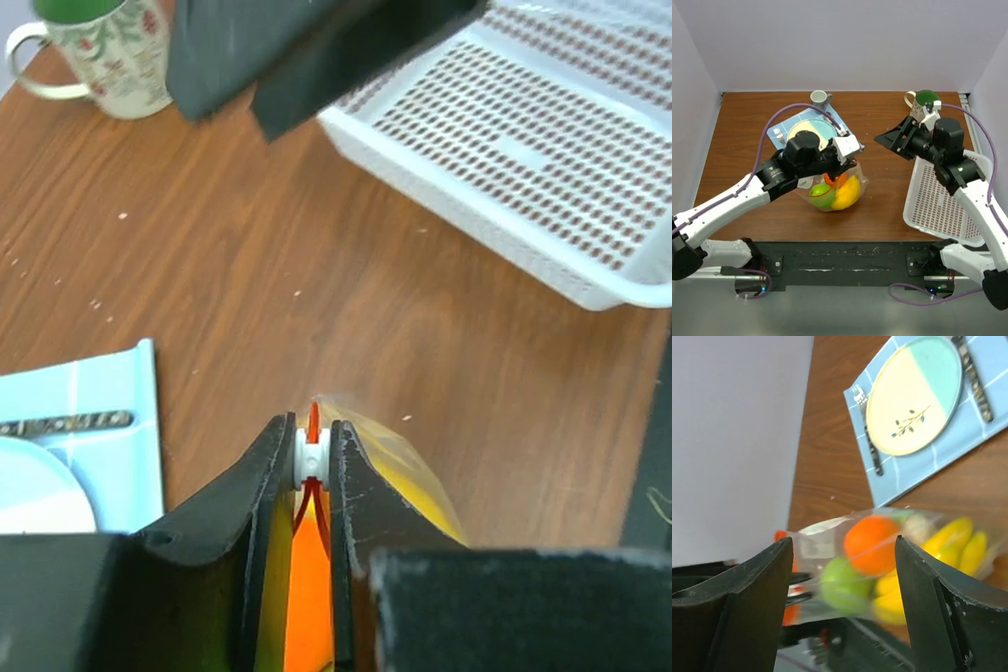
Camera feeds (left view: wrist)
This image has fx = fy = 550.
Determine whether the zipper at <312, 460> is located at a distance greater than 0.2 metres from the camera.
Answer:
no
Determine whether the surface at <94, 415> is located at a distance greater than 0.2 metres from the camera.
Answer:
yes
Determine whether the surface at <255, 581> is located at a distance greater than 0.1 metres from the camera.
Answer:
no
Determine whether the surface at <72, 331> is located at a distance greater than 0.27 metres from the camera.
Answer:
yes
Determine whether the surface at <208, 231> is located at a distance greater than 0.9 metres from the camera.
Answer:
no
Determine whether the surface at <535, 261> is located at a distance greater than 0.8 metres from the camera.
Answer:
no
